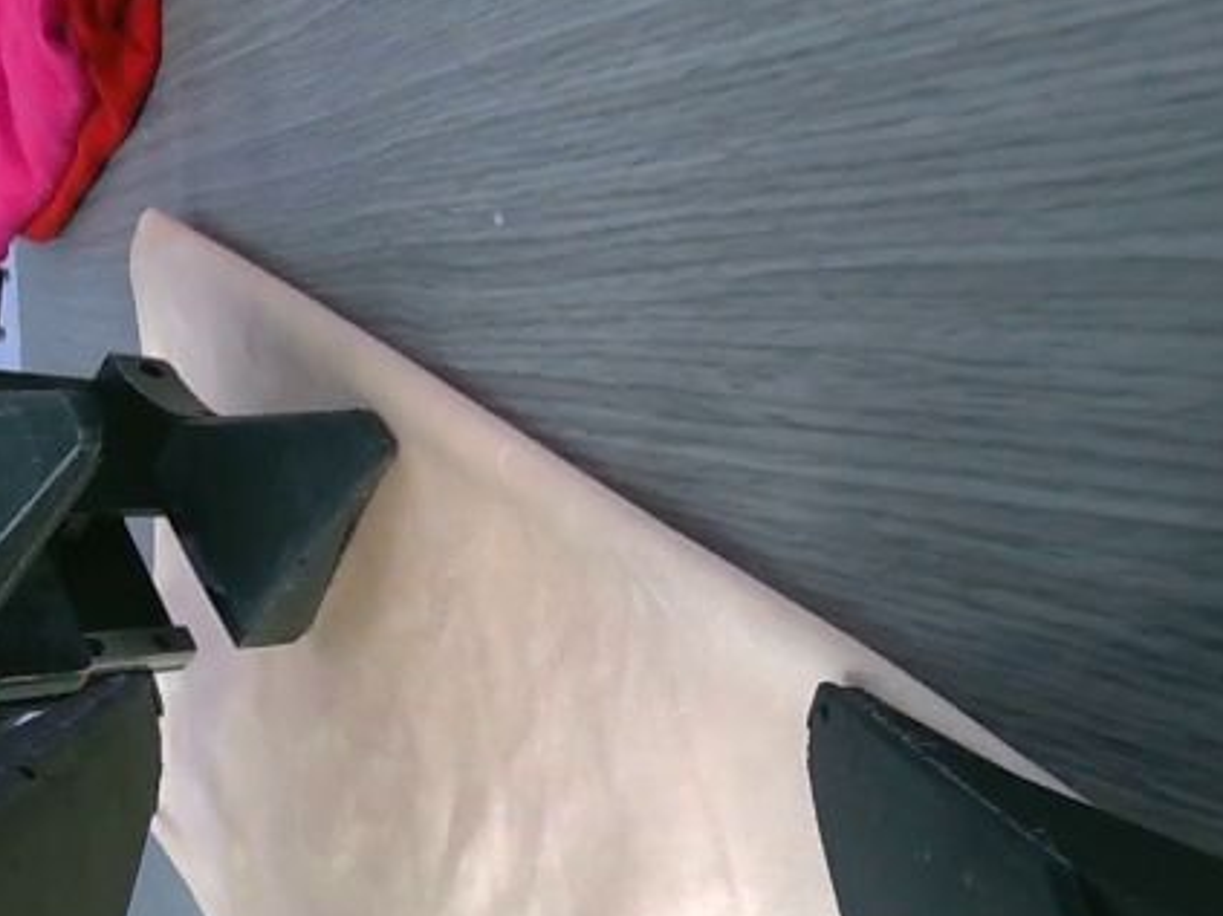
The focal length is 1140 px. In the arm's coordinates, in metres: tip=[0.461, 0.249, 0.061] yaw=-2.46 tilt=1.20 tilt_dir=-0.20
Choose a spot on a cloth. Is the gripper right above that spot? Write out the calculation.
Cloth: pixel (490, 839)
Going straight down, the gripper lands at: (720, 685)
Offset right in the picture ≈ -0.070 m
Offset up in the picture ≈ -0.044 m
Picture right, in the arm's axes = (cos(yaw), sin(yaw)) = (cos(-2.46), sin(-2.46)) = (-0.777, -0.630)
Picture up, in the arm's axes = (-sin(yaw), cos(yaw)) = (0.630, -0.777)
Move = offset right · picture right + offset up · picture up = -0.070 · (-0.777, -0.630) + (-0.044) · (0.630, -0.777) = (0.027, 0.078) m
Goal = tip + move = (0.461, 0.249) + (0.027, 0.078) = (0.488, 0.327) m
Distance to move = √(0.027² + 0.078²) = 0.083 m
Lined up (within 0.02 m)? 0.083 ≥ 0.02, so no
